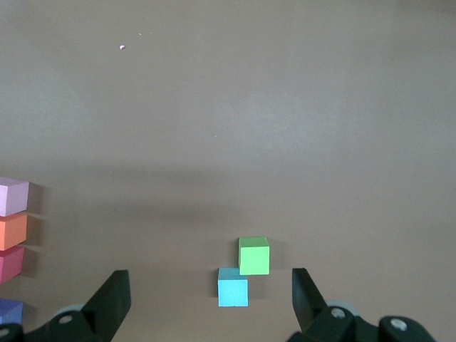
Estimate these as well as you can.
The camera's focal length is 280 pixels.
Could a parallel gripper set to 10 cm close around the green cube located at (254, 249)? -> Yep.
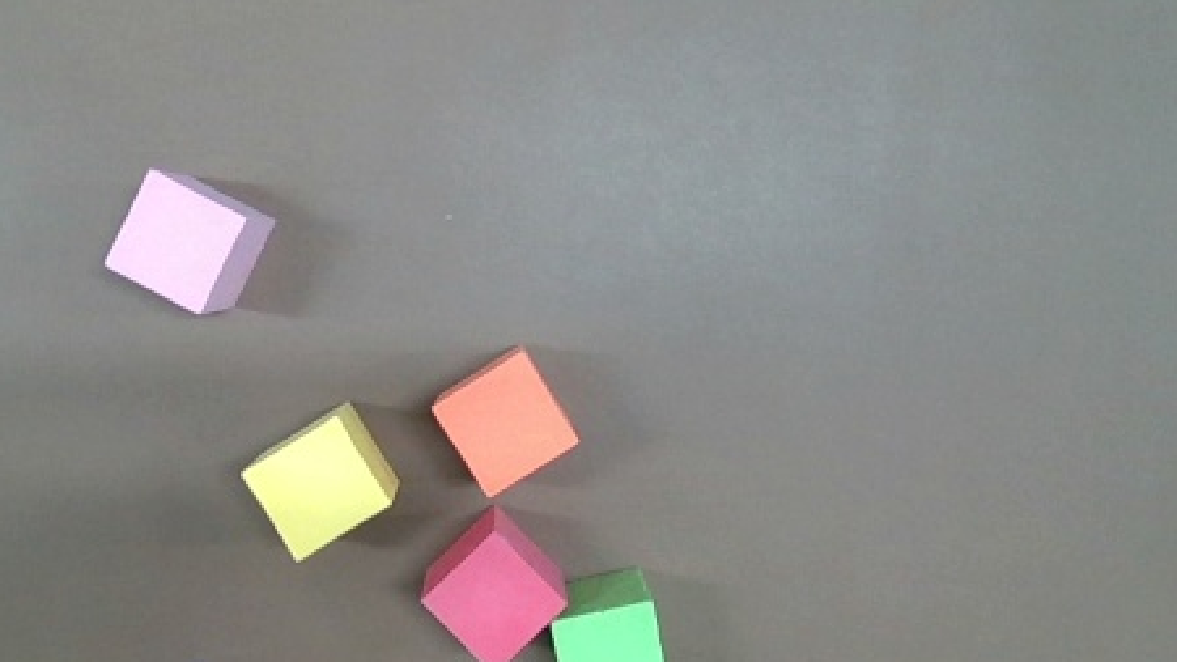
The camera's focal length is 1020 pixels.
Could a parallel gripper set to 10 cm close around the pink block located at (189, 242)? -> Yep.
